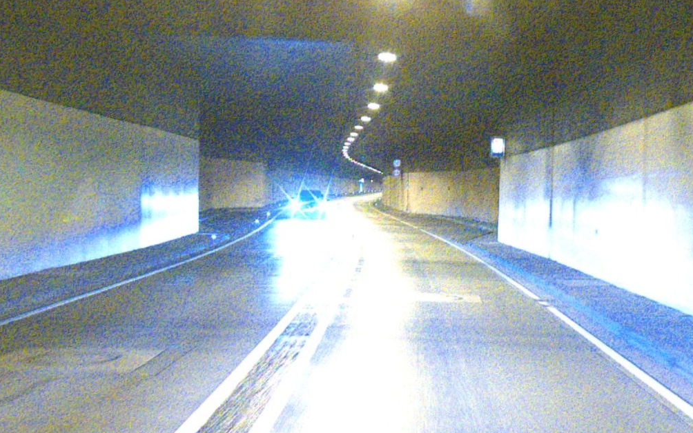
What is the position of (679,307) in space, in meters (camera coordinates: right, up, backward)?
(4.26, -1.12, -13.94)

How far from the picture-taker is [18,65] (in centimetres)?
1777

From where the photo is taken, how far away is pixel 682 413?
7.82 meters

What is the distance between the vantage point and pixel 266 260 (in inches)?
959

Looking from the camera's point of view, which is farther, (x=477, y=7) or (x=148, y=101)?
(x=148, y=101)

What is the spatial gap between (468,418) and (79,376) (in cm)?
348

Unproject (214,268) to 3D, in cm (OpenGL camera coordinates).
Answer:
(-250, -95, -2174)

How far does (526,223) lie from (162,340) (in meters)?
20.3

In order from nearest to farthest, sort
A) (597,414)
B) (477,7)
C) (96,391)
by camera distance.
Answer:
(597,414), (96,391), (477,7)

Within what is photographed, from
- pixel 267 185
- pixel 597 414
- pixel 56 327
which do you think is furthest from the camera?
pixel 267 185

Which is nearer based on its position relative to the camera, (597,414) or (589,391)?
(597,414)

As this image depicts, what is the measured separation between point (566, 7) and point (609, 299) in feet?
24.4

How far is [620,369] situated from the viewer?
9770mm

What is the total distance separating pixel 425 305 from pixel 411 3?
24.6 ft

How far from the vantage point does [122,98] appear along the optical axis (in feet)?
79.7

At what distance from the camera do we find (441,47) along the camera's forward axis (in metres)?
27.2

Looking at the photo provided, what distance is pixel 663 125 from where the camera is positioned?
15534 mm

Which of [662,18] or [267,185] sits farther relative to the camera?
[267,185]

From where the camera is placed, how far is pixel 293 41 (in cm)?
2742

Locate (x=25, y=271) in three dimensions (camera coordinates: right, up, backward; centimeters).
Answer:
(-503, -82, -1825)

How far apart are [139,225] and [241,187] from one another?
44.0 meters

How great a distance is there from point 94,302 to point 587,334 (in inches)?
267

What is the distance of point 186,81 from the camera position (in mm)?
32471
